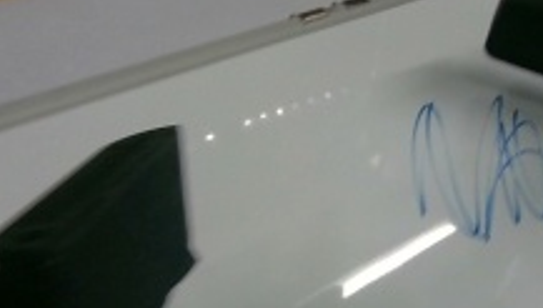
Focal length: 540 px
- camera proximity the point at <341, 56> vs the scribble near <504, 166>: scribble near <504, 166>
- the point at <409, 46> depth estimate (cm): 32.0
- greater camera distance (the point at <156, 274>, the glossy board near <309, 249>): glossy board near <309, 249>
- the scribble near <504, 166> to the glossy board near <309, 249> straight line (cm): 10.9
